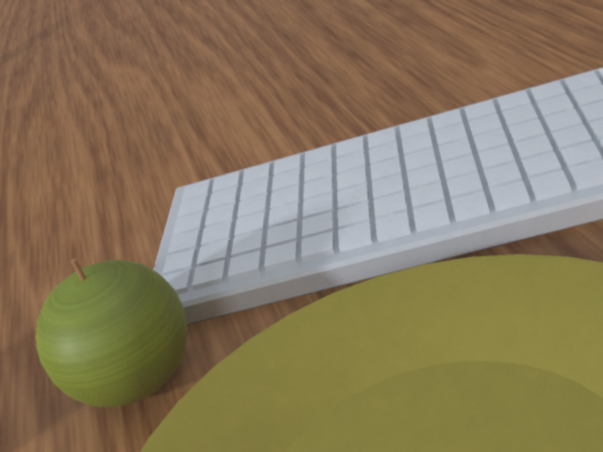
Q1. How far would I have to move to get from the keyboard at x=389, y=200 to pixel x=503, y=324 in a straight line (cm)?
A1. 11.4 cm

Q2. Is the keyboard at x=389, y=200 nearer the camera than pixel x=135, y=365, or is it the reverse?
A2. pixel x=135, y=365

Q3. Between pixel x=213, y=404 and pixel x=188, y=280, which is nearer the lens?
A3. pixel x=213, y=404

Q4. Which has the larger distance to the camera, pixel x=89, y=83 or pixel x=584, y=270?
A4. pixel x=89, y=83

Q5. Camera distance of pixel x=89, y=363 (cm)?
A5. 38.2 cm

Q6. What depth would a depth sensor at the camera report for pixel x=503, y=324 (cm)?
A6. 36.7 cm

Q7. Next, the distance between pixel x=89, y=363 and pixel x=188, y=280. Report lengths in cm.
A7. 9.0 cm

